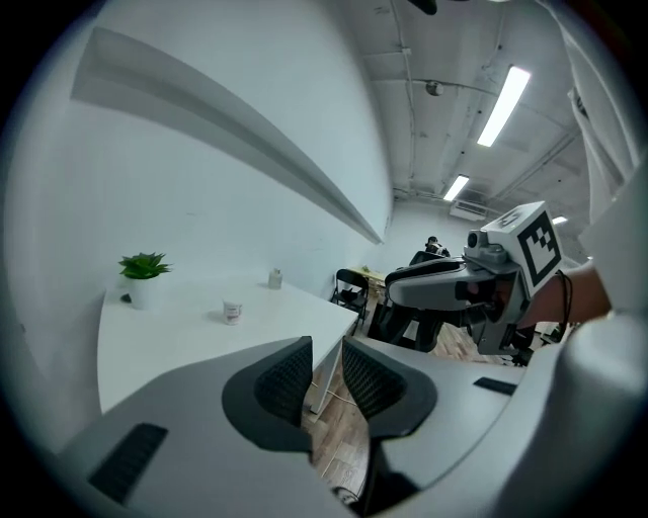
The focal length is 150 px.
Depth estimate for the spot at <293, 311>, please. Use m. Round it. about 0.58 metres
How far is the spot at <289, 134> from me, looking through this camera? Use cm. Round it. about 60 centimetres
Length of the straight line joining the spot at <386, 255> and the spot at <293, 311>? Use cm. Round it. about 436 centimetres
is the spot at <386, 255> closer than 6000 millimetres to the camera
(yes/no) yes
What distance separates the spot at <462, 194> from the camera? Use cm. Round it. about 300 centimetres
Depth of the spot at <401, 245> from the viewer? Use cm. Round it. about 432 centimetres
